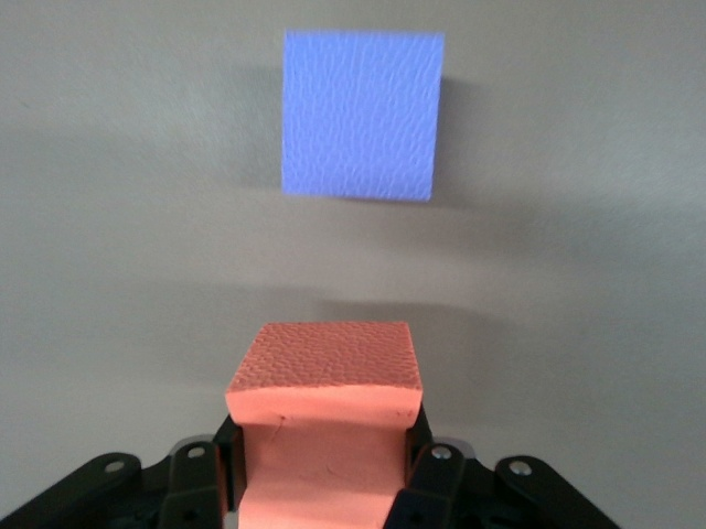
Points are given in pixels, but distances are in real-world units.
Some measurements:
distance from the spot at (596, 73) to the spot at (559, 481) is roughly 19 cm
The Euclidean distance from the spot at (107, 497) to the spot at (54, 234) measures 20 cm.
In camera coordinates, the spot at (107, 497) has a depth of 10 cm.
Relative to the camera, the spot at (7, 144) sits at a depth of 23 cm.
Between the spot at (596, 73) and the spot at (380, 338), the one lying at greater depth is the spot at (596, 73).
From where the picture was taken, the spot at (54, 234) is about 25 cm away.
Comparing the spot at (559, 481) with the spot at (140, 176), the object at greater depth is the spot at (140, 176).
